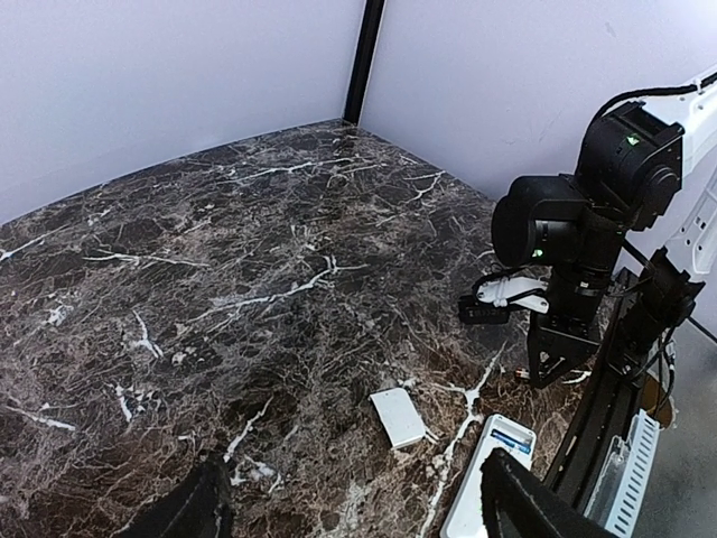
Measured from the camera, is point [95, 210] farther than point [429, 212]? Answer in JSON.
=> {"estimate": false}
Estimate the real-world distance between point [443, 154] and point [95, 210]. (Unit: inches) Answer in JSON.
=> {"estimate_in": 27.5}
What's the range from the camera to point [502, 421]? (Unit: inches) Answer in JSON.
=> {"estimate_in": 12.9}
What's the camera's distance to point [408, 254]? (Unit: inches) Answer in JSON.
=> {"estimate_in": 20.3}
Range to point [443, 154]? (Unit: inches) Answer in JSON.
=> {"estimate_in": 32.3}
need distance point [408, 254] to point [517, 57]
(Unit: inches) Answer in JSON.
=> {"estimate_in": 18.3}
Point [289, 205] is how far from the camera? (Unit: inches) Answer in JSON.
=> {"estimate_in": 21.9}
